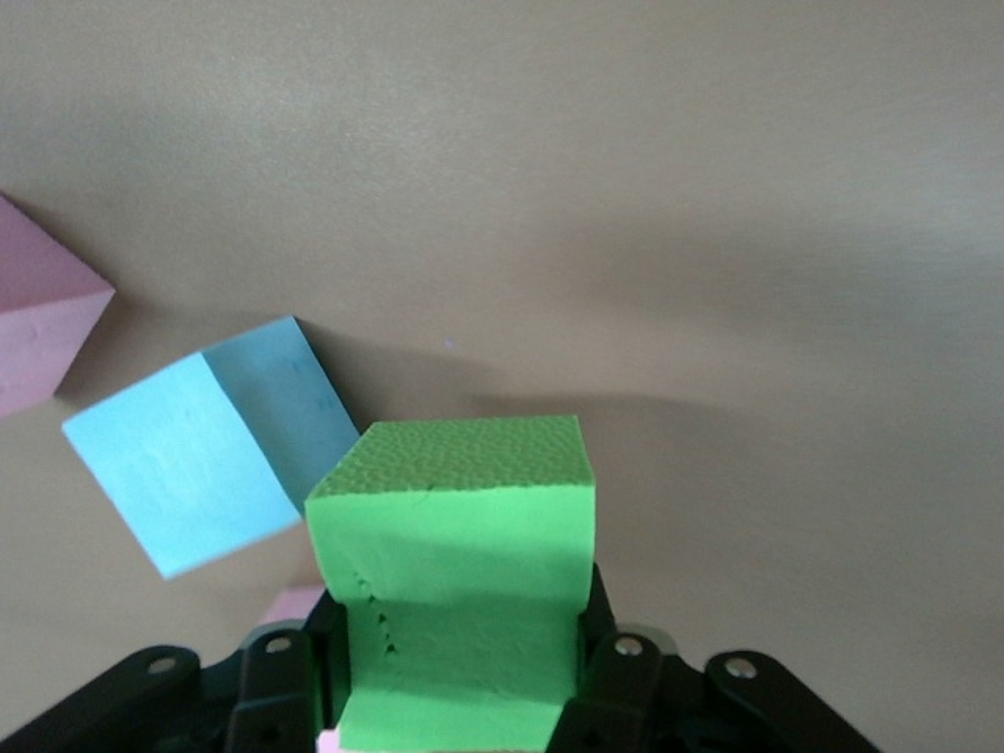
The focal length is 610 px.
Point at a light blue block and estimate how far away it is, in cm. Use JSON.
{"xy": [204, 455], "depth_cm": 18.8}
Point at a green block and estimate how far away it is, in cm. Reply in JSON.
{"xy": [455, 501], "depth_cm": 12.3}
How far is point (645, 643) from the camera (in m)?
0.115
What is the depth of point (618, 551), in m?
0.245
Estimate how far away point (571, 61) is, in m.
0.195
